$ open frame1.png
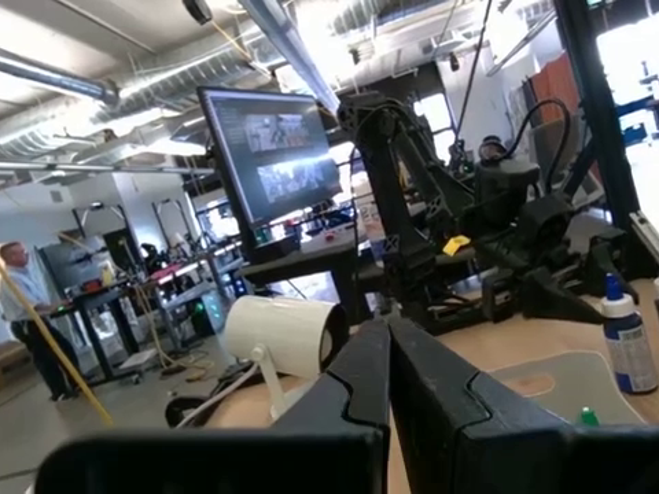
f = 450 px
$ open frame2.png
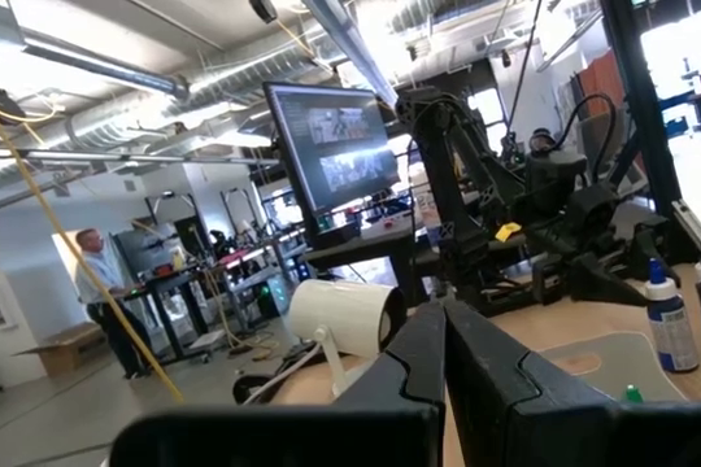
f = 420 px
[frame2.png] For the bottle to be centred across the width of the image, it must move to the left.
